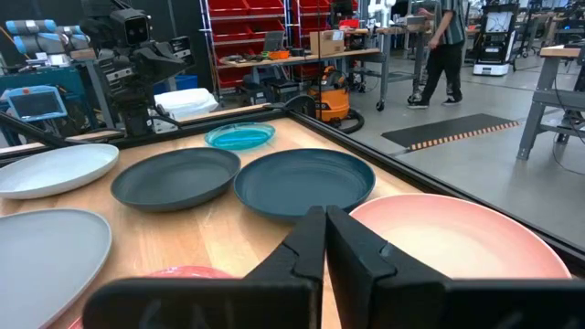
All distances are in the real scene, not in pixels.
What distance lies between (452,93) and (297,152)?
400.4 centimetres

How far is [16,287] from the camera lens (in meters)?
0.296

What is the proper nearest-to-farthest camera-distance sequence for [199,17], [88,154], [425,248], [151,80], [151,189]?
[425,248] < [151,189] < [151,80] < [88,154] < [199,17]

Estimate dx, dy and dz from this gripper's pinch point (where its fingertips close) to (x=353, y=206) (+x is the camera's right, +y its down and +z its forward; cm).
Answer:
(6.0, 2.9, 24.1)

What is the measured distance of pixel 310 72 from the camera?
347.3cm

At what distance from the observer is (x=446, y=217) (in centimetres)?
34.9

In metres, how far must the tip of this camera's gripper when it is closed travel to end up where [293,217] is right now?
0.235

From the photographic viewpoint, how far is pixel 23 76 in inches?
75.15

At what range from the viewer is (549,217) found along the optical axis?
1.705 meters

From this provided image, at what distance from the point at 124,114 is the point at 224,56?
336.7cm

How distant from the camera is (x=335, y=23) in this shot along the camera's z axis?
390.0 cm

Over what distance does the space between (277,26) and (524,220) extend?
4177 mm

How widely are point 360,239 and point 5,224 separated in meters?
0.494

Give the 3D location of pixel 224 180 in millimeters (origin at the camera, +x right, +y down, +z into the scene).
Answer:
(-110, 22, 472)

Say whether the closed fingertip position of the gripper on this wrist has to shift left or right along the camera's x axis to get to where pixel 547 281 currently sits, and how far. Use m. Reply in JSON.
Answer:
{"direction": "right", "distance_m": 0.020}

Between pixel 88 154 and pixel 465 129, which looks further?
pixel 465 129

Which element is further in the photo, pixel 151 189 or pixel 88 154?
pixel 88 154

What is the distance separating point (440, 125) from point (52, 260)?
11.357 feet

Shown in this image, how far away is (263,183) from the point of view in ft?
1.475

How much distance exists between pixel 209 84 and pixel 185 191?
3614mm

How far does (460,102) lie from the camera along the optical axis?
394.8cm

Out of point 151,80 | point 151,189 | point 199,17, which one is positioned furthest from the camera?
point 199,17

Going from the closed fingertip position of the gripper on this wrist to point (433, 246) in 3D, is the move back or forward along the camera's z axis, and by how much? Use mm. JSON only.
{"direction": "forward", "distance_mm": 208}

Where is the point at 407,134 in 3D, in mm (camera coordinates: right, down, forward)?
(1168, -324, 3034)

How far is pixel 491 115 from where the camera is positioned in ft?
11.163

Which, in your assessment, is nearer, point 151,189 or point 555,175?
point 151,189

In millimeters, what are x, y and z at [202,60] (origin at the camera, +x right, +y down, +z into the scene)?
(-1132, -1315, 3675)
